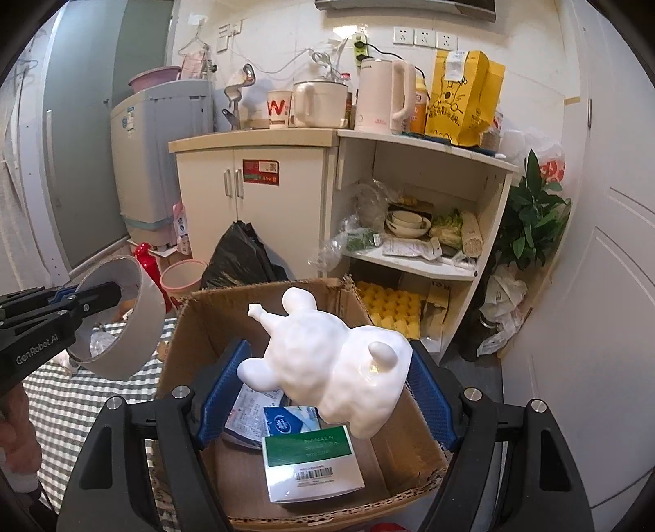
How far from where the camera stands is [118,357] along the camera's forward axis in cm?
10.2

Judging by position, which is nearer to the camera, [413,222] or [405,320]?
[413,222]

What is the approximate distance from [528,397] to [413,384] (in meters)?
0.872

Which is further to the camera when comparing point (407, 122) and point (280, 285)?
point (407, 122)

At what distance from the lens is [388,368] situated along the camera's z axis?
3.39 inches

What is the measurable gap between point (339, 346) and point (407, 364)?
0.027 meters

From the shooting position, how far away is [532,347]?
66.7 cm

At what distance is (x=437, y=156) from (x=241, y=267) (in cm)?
82.0

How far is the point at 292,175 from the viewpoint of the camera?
2.262ft

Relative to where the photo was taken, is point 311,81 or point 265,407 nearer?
point 265,407

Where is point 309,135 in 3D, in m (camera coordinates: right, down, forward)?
(-0.047, -0.364, 0.590)

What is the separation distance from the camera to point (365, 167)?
85.0 centimetres

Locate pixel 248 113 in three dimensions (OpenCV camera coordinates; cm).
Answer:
(-39.8, -81.3, 103.8)

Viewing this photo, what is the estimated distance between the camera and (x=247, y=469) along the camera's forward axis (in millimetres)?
235

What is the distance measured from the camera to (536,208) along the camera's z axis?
556 mm

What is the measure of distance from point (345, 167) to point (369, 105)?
0.663 feet

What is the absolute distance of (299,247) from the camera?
809 millimetres

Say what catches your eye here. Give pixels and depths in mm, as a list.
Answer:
- white figurine [328, 368]: 92 mm
